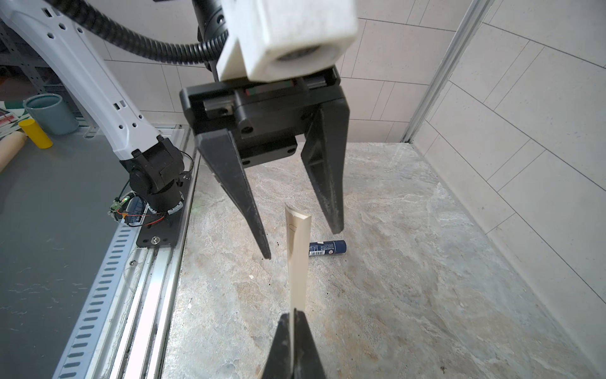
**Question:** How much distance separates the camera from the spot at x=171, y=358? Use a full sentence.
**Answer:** The distance between the lens and the spot at x=171, y=358 is 316 millimeters.

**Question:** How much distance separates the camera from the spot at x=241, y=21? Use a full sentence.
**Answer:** The distance between the lens and the spot at x=241, y=21 is 65 millimeters.

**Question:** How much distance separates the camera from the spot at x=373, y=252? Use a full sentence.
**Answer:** The distance between the lens and the spot at x=373, y=252 is 468 millimeters.

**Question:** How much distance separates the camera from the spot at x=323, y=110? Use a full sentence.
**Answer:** The distance between the lens and the spot at x=323, y=110 is 132 millimeters.

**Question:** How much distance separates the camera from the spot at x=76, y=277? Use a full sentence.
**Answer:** The distance between the lens and the spot at x=76, y=277 is 364 millimeters.

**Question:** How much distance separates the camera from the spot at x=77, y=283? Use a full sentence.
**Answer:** The distance between the lens and the spot at x=77, y=283 is 358 millimeters.

